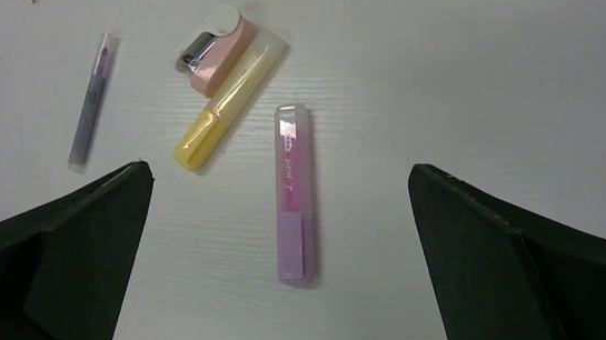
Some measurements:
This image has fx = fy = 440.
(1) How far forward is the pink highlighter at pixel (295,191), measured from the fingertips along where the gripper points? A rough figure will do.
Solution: Approximately 6 cm.
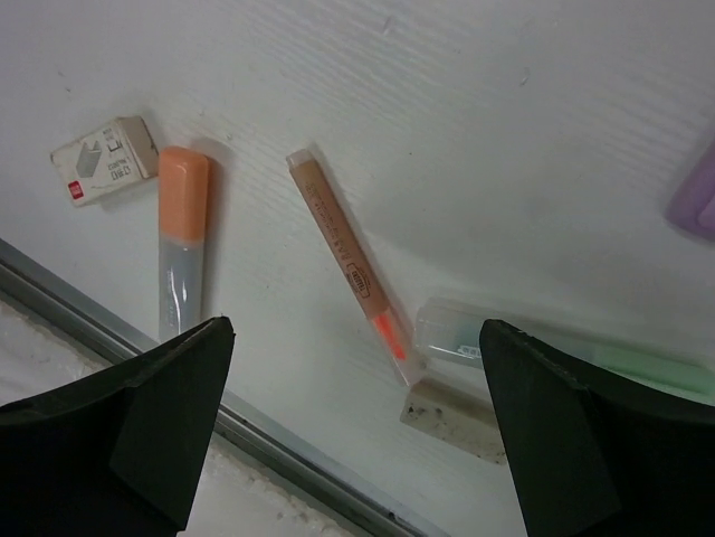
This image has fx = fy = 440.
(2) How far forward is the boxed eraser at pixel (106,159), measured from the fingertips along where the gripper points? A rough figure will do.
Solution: Approximately 9 cm.
